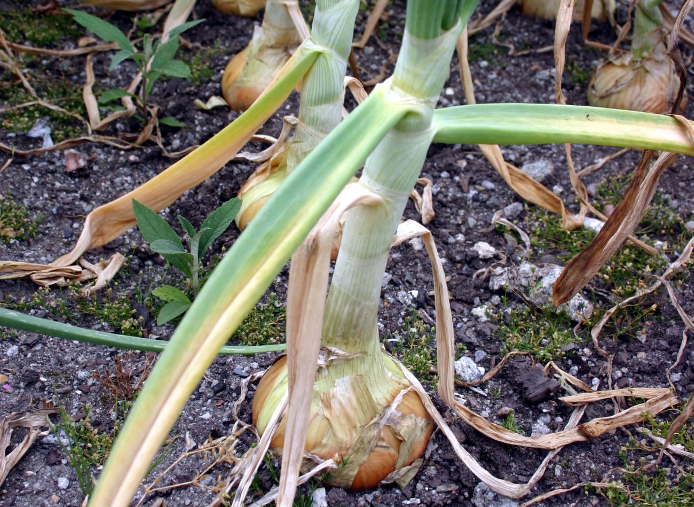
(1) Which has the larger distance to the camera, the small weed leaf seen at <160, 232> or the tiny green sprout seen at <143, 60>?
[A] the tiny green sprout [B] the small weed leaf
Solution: A
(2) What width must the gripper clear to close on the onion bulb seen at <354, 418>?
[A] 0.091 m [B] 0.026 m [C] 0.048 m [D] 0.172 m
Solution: A
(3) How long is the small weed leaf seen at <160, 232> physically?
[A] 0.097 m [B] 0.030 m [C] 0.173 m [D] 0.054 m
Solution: D
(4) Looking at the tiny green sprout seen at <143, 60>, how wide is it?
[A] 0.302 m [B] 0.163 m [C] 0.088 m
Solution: C
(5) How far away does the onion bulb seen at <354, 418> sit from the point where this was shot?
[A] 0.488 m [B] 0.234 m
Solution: A
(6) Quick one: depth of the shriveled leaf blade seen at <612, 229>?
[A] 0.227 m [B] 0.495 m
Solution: B
